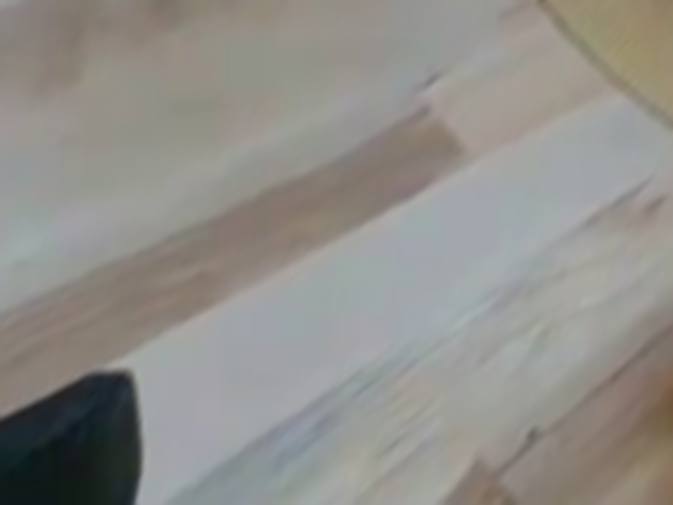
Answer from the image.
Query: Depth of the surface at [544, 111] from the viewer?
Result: roughly 468 millimeters
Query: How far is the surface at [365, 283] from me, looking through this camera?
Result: roughly 393 millimeters
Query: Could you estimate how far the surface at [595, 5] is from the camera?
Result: roughly 513 millimeters
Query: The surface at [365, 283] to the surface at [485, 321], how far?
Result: roughly 47 millimeters
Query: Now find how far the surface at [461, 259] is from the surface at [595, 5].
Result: roughly 173 millimeters
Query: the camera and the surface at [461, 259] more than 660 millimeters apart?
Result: no
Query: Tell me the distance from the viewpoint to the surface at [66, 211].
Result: roughly 367 millimeters
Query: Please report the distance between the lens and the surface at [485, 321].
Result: roughly 403 millimeters
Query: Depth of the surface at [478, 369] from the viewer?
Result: roughly 391 millimeters
